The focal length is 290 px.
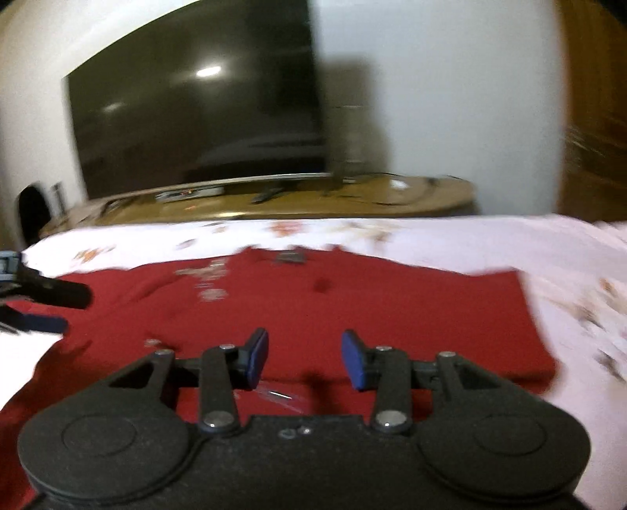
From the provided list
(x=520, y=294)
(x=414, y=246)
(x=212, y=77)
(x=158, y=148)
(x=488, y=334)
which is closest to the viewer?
(x=488, y=334)

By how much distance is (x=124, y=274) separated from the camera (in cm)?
38.1

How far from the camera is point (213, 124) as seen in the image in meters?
0.852

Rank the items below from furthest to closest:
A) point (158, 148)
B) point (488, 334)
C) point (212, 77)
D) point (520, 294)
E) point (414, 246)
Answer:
point (158, 148) > point (212, 77) > point (414, 246) > point (520, 294) > point (488, 334)

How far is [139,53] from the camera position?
74.0 centimetres

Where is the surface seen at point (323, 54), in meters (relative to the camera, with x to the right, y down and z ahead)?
(0.067, -0.789, 0.876)

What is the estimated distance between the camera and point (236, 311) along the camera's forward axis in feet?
0.948

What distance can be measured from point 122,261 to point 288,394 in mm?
394

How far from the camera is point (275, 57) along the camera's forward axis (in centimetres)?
70.6

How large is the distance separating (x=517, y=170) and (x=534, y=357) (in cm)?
107.6

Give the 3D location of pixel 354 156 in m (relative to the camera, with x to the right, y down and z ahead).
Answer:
(0.168, -0.378, 0.938)

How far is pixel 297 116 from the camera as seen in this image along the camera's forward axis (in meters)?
0.790

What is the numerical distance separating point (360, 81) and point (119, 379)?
3.695 feet

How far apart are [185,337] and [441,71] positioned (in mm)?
1135

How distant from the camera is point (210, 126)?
856 mm

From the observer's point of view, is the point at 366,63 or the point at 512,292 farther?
the point at 366,63

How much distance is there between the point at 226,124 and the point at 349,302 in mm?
807

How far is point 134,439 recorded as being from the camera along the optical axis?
1.78 inches

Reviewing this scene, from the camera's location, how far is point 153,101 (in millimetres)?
838

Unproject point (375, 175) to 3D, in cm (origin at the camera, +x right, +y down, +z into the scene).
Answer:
(26.1, -34.4, 103.6)

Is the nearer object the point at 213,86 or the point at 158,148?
the point at 213,86

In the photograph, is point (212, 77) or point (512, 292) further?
point (212, 77)

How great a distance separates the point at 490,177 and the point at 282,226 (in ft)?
3.080
